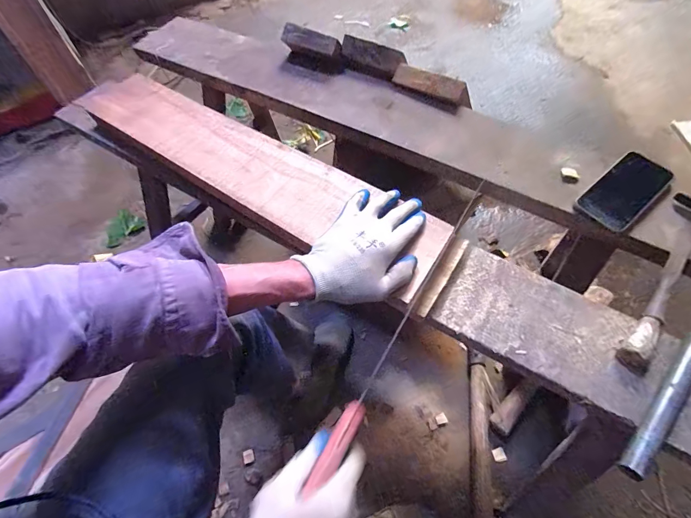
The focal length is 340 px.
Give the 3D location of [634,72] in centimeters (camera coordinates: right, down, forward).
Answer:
(124.8, -80.6, 148.4)

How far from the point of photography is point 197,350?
336mm

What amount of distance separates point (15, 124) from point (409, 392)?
1642 millimetres

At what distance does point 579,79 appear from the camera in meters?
1.482

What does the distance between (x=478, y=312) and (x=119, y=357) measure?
0.393 m

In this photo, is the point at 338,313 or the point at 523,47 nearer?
the point at 338,313

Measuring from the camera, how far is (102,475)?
37.2cm

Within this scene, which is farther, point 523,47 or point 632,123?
point 523,47

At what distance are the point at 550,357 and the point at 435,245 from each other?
19.0cm

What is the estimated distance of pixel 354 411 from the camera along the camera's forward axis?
32.4 cm

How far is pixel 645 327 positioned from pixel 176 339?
20.55 inches

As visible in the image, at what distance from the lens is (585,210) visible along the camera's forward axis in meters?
0.514

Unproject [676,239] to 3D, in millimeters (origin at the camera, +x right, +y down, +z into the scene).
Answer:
(469, -28, 487)

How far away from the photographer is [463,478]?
0.734 m

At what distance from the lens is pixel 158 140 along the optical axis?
1.787ft

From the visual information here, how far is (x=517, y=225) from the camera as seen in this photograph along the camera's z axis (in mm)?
1091

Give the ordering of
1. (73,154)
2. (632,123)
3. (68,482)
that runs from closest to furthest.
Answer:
(68,482), (73,154), (632,123)

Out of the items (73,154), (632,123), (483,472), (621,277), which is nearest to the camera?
(483,472)

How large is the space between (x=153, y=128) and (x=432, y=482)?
880 mm

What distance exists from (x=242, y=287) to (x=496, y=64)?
164.9 cm

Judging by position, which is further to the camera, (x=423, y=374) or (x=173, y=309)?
(x=423, y=374)

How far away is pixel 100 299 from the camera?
0.281 metres

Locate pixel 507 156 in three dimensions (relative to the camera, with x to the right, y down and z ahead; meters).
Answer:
(0.264, -0.167, 0.561)
